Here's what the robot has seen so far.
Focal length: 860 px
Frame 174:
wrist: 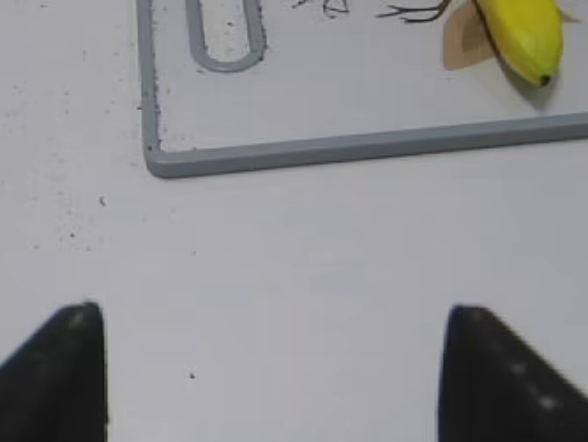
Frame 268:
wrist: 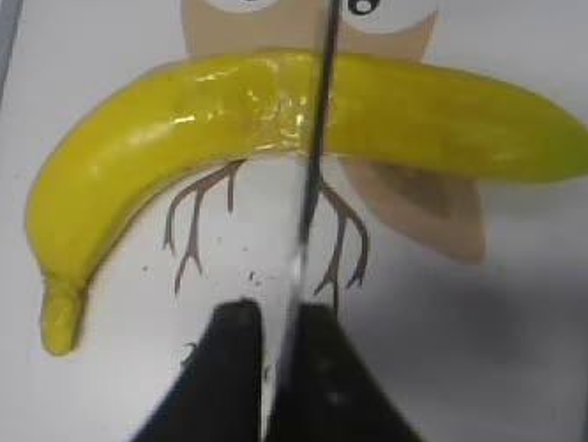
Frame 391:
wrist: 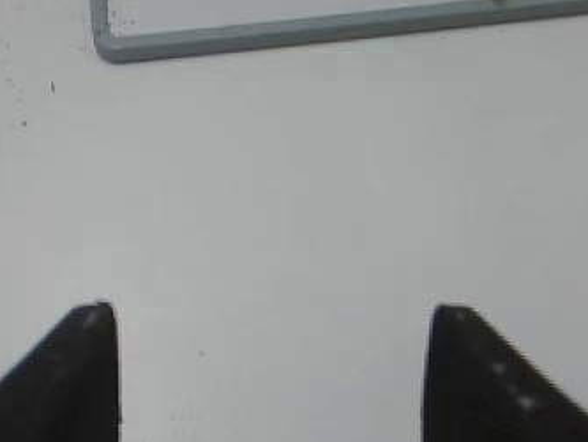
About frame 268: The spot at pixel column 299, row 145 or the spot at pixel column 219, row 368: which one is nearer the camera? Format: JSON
{"answer": "spot at pixel column 219, row 368"}
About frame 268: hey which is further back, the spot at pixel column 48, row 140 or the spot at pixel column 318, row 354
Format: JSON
{"answer": "spot at pixel column 48, row 140"}
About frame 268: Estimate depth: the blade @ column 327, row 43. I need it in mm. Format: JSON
{"answer_mm": 255}
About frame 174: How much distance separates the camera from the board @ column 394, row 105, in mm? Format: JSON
{"answer_mm": 431}
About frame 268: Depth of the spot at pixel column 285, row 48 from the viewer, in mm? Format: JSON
{"answer_mm": 282}
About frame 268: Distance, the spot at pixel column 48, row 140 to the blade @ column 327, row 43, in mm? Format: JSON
{"answer_mm": 102}
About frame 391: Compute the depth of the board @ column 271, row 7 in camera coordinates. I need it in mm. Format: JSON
{"answer_mm": 412}
